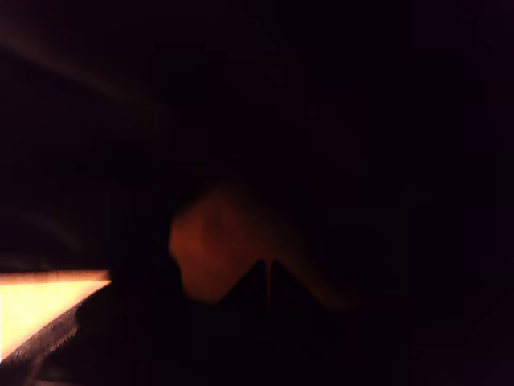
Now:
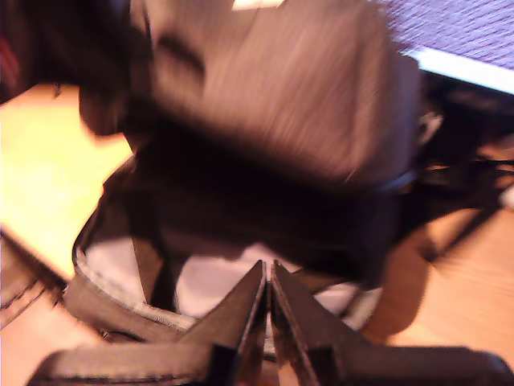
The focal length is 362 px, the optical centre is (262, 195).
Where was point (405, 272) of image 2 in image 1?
out of view
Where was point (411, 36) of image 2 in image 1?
out of view
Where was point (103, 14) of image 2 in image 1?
moved
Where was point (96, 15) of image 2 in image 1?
moved
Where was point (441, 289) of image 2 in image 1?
out of view
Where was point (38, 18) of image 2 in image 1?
moved
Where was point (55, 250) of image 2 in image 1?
out of view
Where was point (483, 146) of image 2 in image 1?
out of view
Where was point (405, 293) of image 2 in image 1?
out of view
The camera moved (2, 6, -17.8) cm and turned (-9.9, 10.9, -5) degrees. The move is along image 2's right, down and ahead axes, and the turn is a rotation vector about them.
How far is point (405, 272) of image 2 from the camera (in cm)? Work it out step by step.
Same point in image 1: out of view, so can't triangulate
Depth ≈ 43.5 cm
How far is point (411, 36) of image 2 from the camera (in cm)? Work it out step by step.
Same point in image 1: out of view, so can't triangulate
Depth ≈ 51.7 cm
